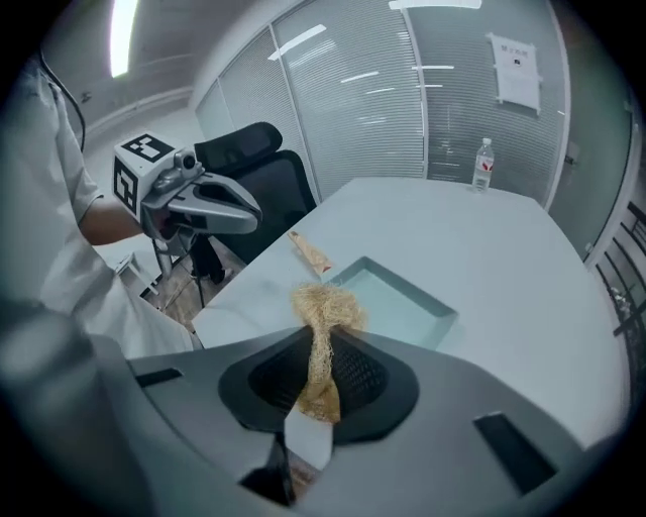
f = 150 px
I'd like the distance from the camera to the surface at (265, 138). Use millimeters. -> Estimated at 445 mm.
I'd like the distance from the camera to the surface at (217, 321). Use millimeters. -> Estimated at 263 mm.
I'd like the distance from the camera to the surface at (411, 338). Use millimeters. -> Estimated at 181 mm.
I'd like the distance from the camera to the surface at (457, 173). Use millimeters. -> Estimated at 754 mm.
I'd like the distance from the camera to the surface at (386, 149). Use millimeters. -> Estimated at 913 mm.
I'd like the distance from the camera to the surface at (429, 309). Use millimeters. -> Estimated at 196 mm.
